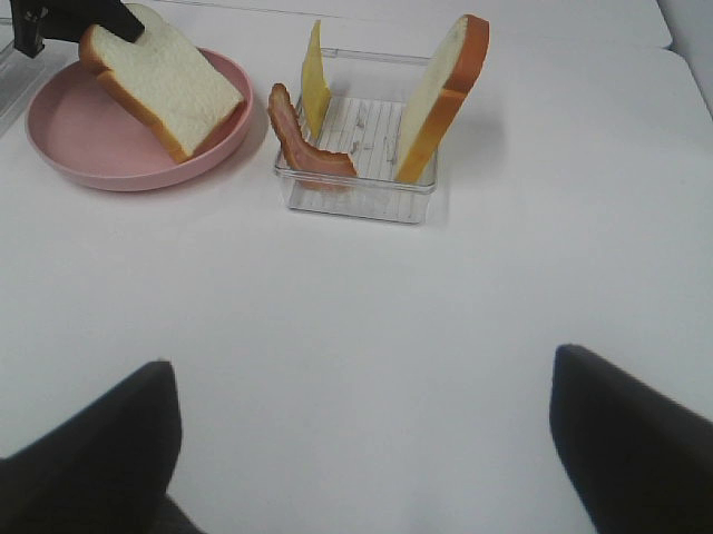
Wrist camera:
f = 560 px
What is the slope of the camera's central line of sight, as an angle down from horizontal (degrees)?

52

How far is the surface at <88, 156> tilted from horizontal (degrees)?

1

